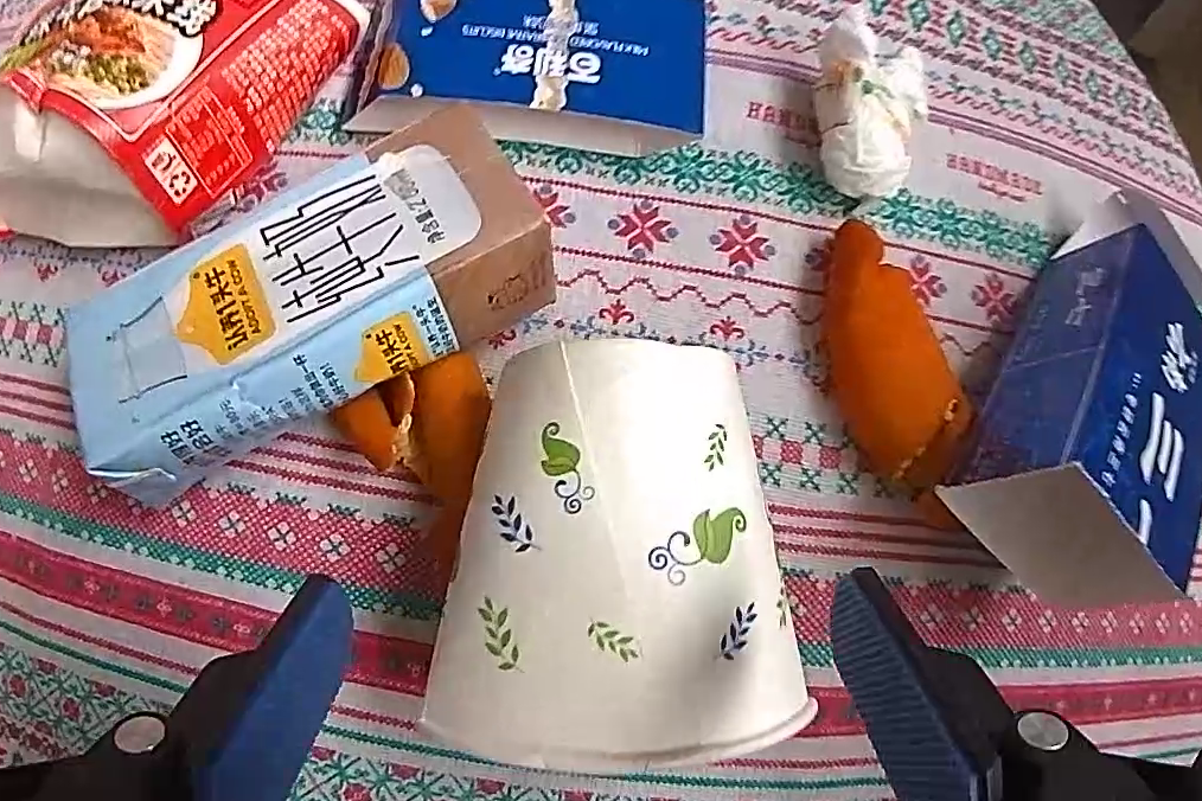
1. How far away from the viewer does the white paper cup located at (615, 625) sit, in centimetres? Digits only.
12.5
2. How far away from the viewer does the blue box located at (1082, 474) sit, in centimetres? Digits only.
12.8
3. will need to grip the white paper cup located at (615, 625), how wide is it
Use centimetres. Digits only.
6.3
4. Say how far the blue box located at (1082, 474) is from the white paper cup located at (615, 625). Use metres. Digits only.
0.102
